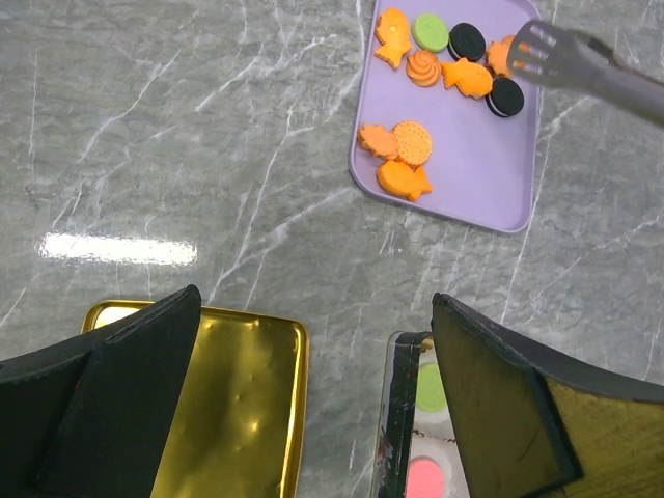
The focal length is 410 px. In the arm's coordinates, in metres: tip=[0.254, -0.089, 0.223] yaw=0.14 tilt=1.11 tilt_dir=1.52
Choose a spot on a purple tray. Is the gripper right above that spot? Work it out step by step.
Purple tray: pixel (480, 166)
Where the gripper would land: (238, 315)
Offset right in the picture ~ 0.257 m
Offset up in the picture ~ 0.169 m
Picture right, in the arm's axes = (cos(yaw), sin(yaw)) = (cos(0.14), sin(0.14)) = (0.990, 0.140)
Picture up, in the arm's axes = (-sin(yaw), cos(yaw)) = (-0.140, 0.990)
Move = offset right * picture right + offset up * picture up = 0.257 * (0.990, 0.140) + 0.169 * (-0.140, 0.990) = (0.231, 0.203) m
New position = tip + move = (0.254, -0.089) + (0.231, 0.203) = (0.485, 0.114) m
Distance to move = sqrt(0.231**2 + 0.203**2) = 0.308 m
Lined up (within 0.02 m)? 0.308 >= 0.02, so no
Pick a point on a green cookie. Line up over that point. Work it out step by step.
Green cookie: pixel (430, 30)
Where the gripper would land: (238, 315)
Offset right in the picture ~ 0.190 m
Offset up in the picture ~ 0.314 m
Picture right, in the arm's axes = (cos(yaw), sin(yaw)) = (cos(0.14), sin(0.14)) = (0.990, 0.140)
Picture up, in the arm's axes = (-sin(yaw), cos(yaw)) = (-0.140, 0.990)
Move = offset right * picture right + offset up * picture up = 0.190 * (0.990, 0.140) + 0.314 * (-0.140, 0.990) = (0.144, 0.337) m
New position = tip + move = (0.254, -0.089) + (0.144, 0.337) = (0.398, 0.248) m
Distance to move = sqrt(0.144**2 + 0.337**2) = 0.366 m
Lined up to begin with (within 0.02 m)? 0.366 >= 0.02, so no
